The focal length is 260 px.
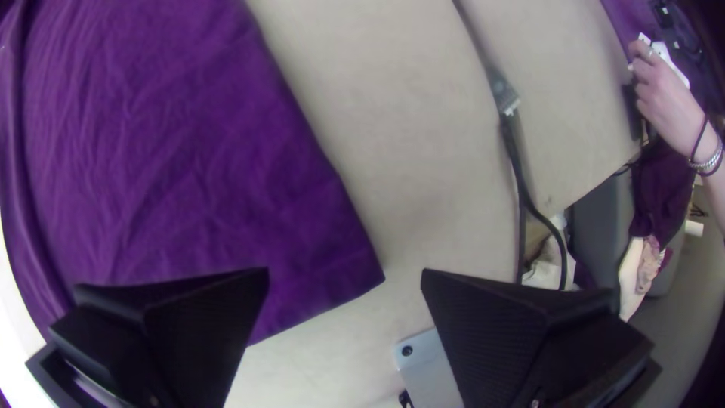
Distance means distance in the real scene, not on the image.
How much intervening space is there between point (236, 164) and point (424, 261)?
114 millimetres

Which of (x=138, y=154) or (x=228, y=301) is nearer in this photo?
(x=228, y=301)

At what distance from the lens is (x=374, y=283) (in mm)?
139

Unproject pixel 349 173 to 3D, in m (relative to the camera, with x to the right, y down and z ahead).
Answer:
(0.002, -0.018, 0.130)

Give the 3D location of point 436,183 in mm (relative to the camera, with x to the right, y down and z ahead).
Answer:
(51, -14, 136)

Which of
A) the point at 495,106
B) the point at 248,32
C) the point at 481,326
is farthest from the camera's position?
the point at 495,106

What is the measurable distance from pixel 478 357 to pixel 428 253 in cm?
8.1

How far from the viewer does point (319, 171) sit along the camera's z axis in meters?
0.127

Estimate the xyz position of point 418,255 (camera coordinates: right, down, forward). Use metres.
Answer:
(0.041, 0.026, 0.141)

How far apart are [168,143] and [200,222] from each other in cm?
4.7

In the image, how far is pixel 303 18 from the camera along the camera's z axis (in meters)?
0.115

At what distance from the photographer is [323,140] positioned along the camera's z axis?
126 millimetres

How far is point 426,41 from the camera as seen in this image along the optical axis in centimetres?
12.4

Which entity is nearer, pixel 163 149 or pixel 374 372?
pixel 163 149

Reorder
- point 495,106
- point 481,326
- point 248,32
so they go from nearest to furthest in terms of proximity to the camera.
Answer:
point 481,326
point 248,32
point 495,106

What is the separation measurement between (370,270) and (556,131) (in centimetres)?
17.5

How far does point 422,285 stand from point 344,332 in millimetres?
63

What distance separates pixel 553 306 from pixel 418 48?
0.140 metres

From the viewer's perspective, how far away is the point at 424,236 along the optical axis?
5.50 inches

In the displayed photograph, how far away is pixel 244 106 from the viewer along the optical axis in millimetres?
117

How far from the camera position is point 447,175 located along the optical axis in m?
0.136

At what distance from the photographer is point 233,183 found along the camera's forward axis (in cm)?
12.2

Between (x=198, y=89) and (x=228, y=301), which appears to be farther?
(x=198, y=89)
